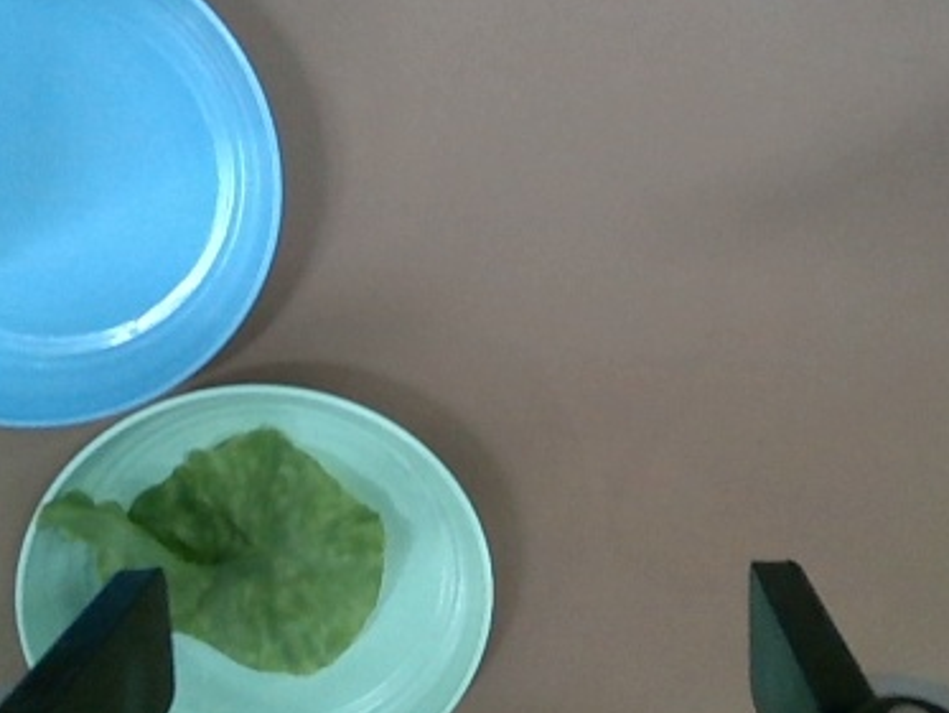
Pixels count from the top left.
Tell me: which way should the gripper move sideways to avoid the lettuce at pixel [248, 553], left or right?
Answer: right
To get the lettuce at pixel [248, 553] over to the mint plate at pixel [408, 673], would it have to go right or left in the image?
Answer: right
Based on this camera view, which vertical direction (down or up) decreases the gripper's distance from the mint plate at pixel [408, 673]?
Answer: down
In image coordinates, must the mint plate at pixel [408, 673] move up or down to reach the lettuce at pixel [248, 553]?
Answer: up
